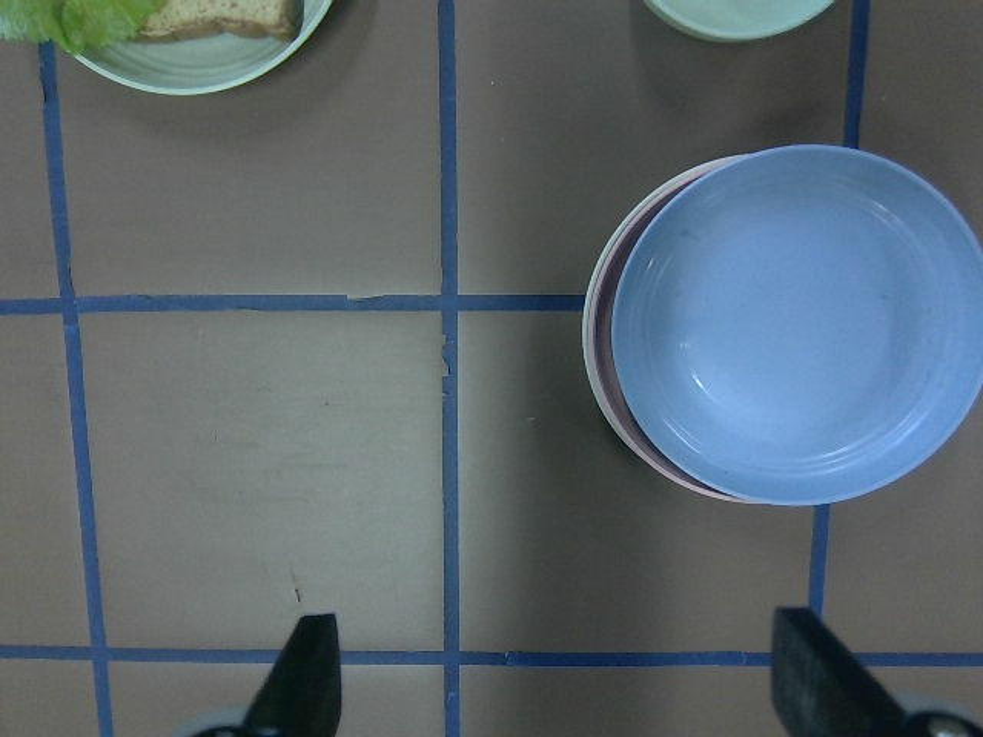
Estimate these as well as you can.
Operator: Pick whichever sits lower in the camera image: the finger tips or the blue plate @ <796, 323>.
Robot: the finger tips
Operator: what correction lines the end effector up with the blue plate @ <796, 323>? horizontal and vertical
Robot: 172 mm to the right and 57 mm up
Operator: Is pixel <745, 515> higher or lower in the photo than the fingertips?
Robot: higher
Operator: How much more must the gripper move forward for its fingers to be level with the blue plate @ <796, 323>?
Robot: about 282 mm
